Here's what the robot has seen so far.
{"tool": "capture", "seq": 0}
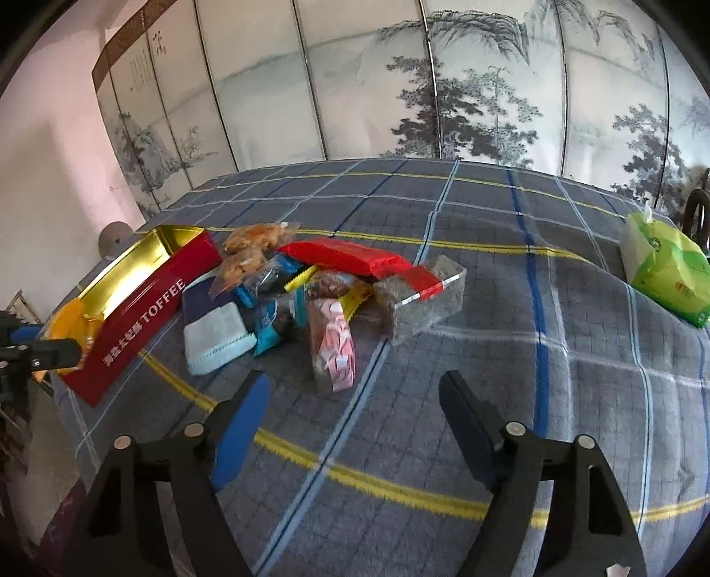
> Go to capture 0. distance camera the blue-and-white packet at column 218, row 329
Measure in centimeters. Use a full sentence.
Seen from the camera, the blue-and-white packet at column 218, row 329 lies at a depth of 19.0cm.
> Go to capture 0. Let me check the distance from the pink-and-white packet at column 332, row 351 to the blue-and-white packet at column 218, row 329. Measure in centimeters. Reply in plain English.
Straight-line distance, the pink-and-white packet at column 332, row 351 to the blue-and-white packet at column 218, row 329: 10.4cm.
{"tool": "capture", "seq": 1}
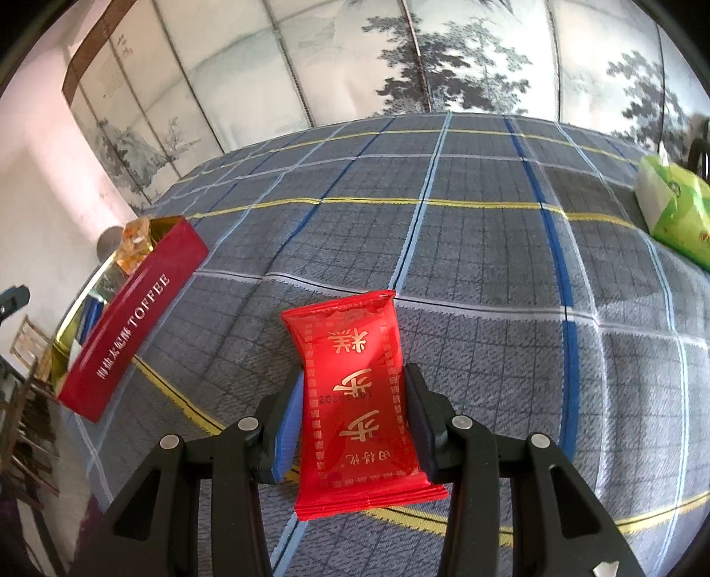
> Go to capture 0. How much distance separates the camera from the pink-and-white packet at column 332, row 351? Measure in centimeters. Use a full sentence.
The depth of the pink-and-white packet at column 332, row 351 is 14.3cm.
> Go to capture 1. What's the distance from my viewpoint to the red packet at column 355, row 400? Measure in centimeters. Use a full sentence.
Relative to the camera, the red packet at column 355, row 400 sits at a depth of 10.6cm.
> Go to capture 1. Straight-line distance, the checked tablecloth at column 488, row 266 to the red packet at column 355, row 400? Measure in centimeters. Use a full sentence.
Between the checked tablecloth at column 488, row 266 and the red packet at column 355, row 400, the distance is 11.5cm.
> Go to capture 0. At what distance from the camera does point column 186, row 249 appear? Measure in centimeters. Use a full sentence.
The range from the camera to point column 186, row 249 is 24.1cm.
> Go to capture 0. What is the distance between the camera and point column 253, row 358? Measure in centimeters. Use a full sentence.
From the lens, point column 253, row 358 is about 18.4cm away.
